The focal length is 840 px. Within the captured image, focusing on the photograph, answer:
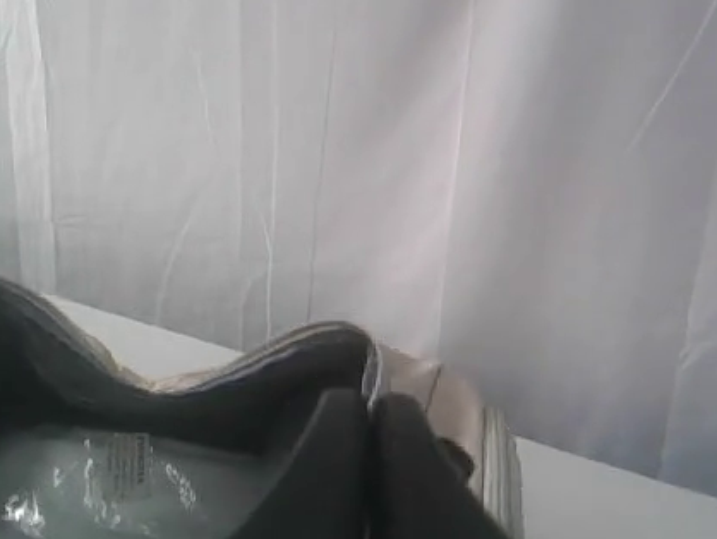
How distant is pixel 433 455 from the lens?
98 millimetres

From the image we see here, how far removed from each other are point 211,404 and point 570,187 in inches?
16.70

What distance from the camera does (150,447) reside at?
60.2 centimetres

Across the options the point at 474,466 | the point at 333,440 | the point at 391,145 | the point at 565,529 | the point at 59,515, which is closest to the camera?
the point at 333,440

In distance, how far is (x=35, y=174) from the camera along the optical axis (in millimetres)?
1107

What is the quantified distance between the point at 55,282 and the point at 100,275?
81 millimetres

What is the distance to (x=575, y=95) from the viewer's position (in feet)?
2.571

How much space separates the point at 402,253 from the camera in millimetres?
922

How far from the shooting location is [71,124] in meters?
1.052

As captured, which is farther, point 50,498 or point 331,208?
point 331,208

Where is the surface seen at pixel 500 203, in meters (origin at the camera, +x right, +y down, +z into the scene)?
(0.144, -0.067, 0.855)

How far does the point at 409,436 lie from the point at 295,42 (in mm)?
827

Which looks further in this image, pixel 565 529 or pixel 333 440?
pixel 565 529

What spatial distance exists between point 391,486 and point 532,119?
2.479 feet

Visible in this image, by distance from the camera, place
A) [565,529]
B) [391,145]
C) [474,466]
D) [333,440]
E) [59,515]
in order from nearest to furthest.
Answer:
[333,440]
[474,466]
[59,515]
[565,529]
[391,145]

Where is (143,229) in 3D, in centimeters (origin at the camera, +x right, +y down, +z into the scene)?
(-26.9, -5.1, 106.0)

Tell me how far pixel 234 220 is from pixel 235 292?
0.305 ft

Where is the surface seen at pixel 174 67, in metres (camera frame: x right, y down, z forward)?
(-0.210, -0.229, 0.957)

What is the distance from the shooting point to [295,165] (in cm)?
93.7

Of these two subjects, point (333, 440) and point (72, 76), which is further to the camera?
point (72, 76)

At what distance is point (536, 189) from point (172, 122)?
0.431 metres

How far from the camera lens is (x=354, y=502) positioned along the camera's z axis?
0.089 metres

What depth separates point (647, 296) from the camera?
0.824m
